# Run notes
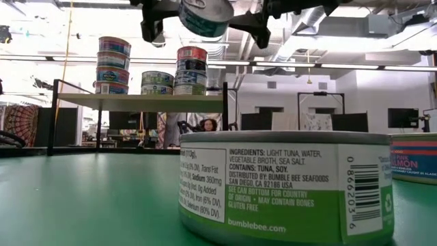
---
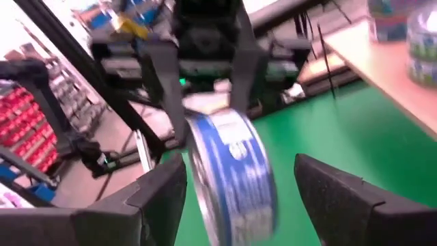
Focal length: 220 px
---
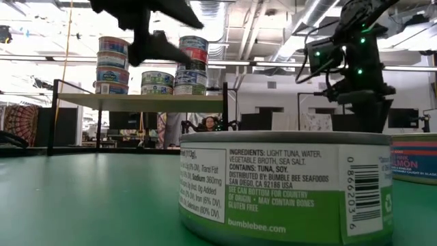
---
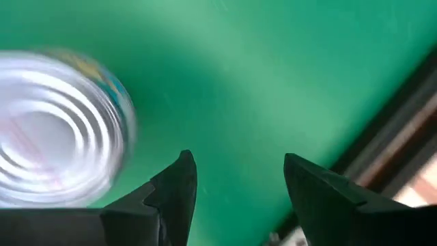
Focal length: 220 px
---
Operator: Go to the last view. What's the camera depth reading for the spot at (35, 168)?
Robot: ~100 millimetres
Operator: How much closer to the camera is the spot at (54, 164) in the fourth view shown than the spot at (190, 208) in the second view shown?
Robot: 365 millimetres
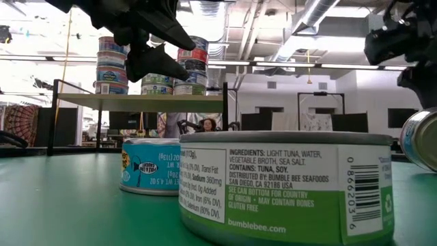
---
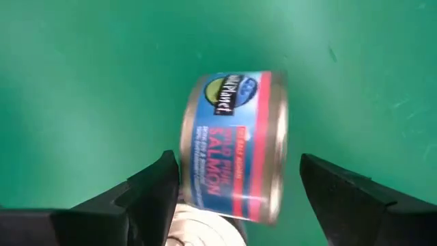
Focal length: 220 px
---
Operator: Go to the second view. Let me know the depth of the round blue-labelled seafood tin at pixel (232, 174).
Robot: ~112 millimetres
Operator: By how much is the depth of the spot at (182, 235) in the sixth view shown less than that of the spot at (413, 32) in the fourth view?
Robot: 31 millimetres
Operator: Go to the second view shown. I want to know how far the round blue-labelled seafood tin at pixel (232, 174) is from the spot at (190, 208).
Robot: ~394 millimetres
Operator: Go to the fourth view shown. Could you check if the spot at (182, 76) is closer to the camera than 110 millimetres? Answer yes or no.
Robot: no
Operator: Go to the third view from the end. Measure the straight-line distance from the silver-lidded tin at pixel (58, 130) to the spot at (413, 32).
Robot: ~252 millimetres
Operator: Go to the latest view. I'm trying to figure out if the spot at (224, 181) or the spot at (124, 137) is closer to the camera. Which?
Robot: the spot at (224, 181)
